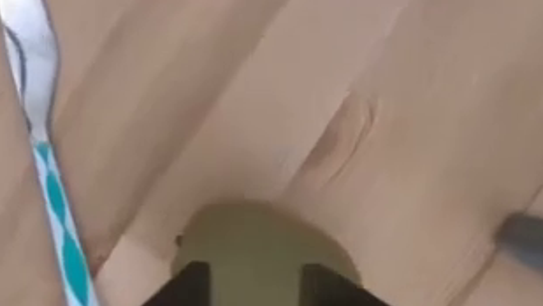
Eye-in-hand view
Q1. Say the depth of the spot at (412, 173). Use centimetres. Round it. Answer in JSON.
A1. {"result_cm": 24}

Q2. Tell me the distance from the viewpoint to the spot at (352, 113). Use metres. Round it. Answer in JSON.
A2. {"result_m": 0.24}

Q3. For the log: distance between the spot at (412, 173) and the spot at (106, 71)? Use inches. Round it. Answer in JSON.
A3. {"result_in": 5}

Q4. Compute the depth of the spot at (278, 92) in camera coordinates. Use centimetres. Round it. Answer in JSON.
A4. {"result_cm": 23}

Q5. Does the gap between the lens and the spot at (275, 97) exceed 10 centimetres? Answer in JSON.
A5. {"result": true}

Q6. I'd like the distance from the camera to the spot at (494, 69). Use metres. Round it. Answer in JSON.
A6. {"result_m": 0.25}

